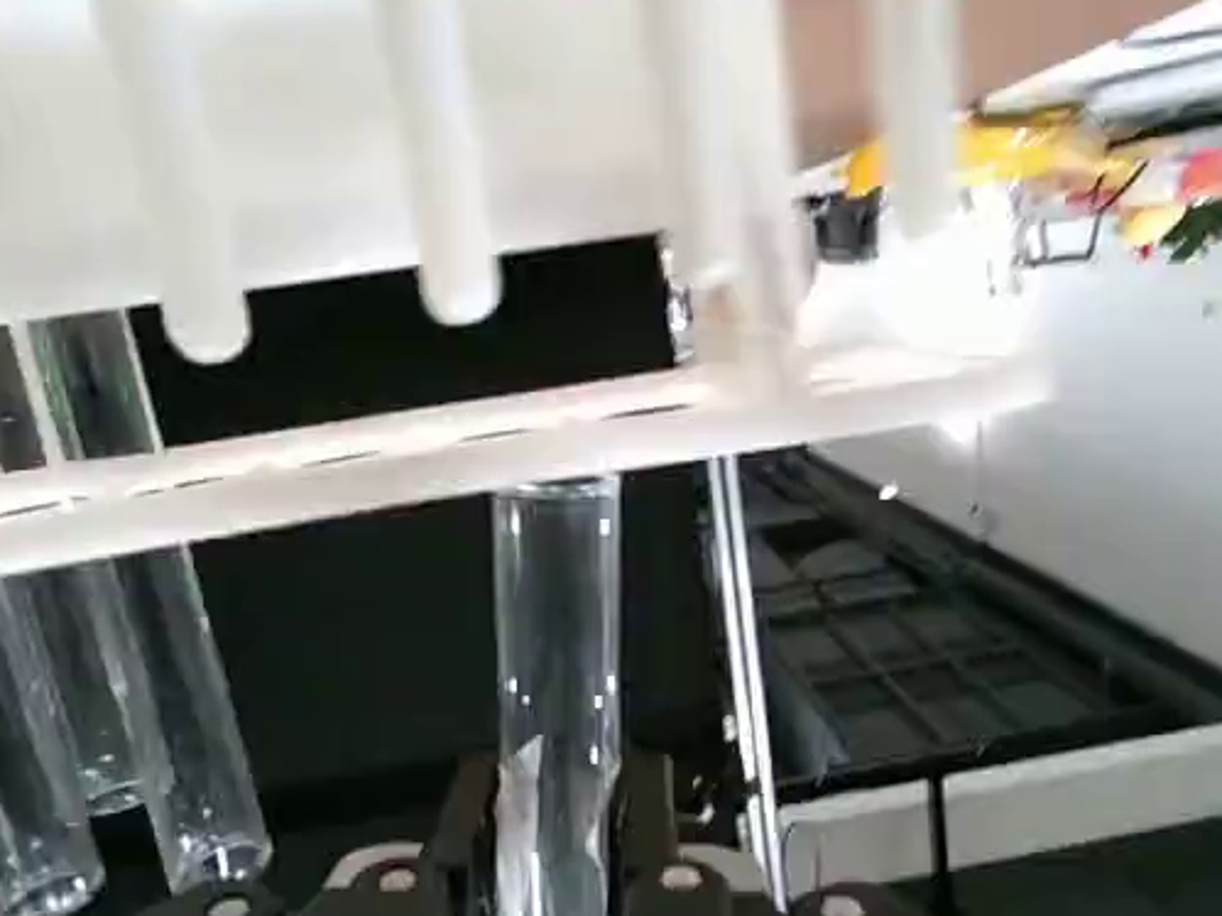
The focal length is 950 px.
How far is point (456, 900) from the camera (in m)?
0.12
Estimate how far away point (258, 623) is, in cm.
135.7
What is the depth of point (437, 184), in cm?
11.0
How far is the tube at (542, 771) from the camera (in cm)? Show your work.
Real size ≈ 1.8 cm
Edge pixels: (500, 771), (618, 771)
Apparent size = 618 − 500 = 118 px
Depth = focal length × real size / apparent size = 950 × 1.8 / 118 = 14.5 cm
